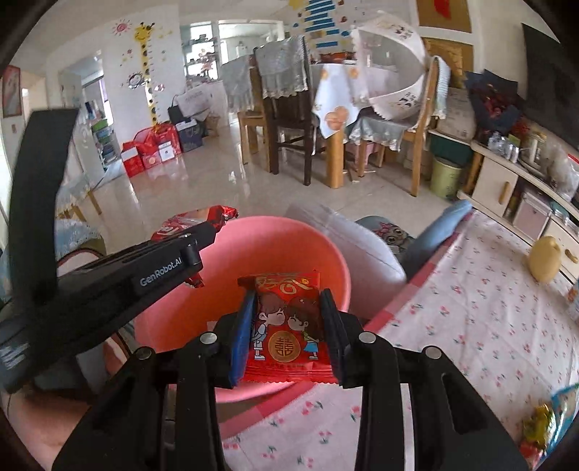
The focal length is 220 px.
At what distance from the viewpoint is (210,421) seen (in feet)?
0.137

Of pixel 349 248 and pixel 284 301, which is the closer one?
pixel 284 301

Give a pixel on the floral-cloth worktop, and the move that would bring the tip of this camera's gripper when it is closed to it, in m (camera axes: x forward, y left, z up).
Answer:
(470,326), offset (0.056, -0.211, -0.066)

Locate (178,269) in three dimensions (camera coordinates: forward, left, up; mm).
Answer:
(88, 49, -13)

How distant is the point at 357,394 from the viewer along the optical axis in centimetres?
15.9

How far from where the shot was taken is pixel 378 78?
93.9 cm

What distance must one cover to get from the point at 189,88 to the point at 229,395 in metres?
3.362

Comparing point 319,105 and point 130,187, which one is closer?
point 319,105

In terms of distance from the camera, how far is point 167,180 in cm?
188.6

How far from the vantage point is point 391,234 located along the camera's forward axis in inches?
23.84

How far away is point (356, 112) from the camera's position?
105.4 cm

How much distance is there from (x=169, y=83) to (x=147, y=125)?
660 mm

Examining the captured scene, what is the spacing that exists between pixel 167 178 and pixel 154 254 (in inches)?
90.16

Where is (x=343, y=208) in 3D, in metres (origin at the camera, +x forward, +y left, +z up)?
(1.217, -0.290, 0.176)

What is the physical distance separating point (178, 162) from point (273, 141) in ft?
4.778

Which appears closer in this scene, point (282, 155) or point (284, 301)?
point (284, 301)

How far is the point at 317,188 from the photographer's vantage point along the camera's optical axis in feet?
4.598

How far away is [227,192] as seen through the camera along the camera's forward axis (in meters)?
1.524
